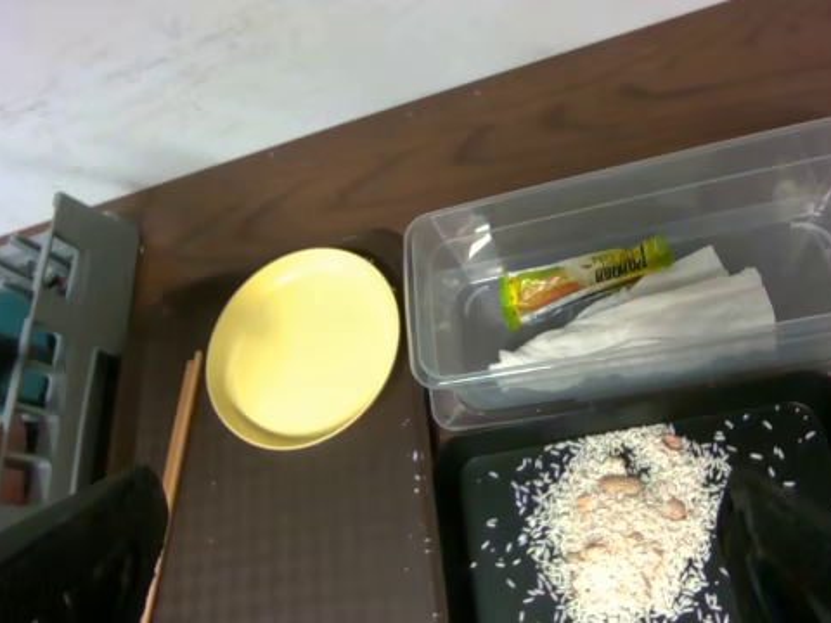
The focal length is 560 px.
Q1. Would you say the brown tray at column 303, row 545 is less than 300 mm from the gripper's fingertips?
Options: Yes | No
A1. No

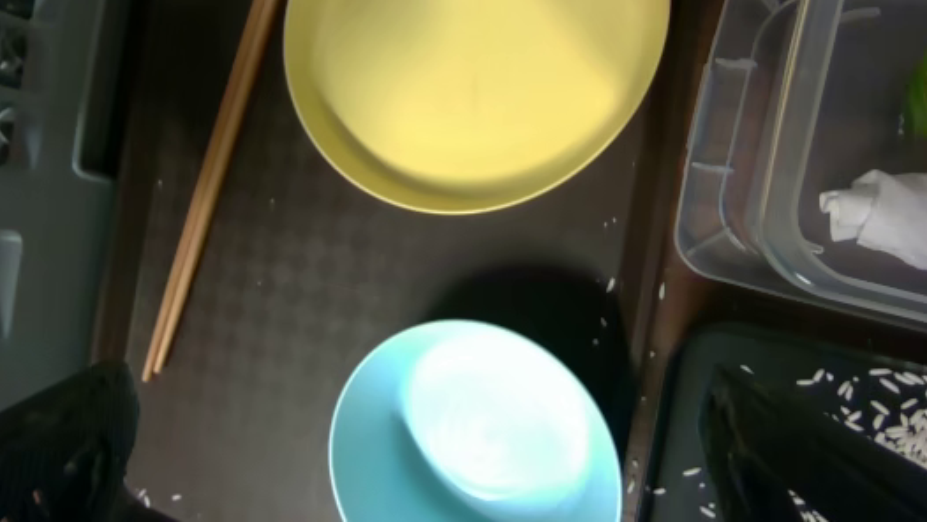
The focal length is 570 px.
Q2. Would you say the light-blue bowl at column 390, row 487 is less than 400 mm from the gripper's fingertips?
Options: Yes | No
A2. Yes

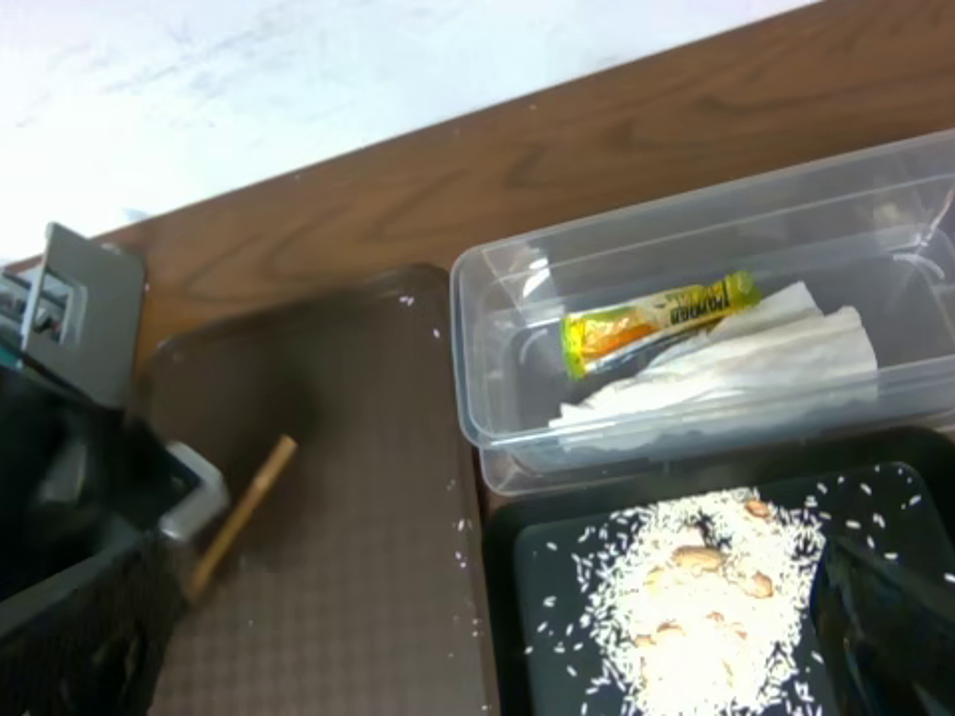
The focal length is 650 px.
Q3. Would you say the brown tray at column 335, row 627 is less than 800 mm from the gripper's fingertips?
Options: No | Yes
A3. Yes

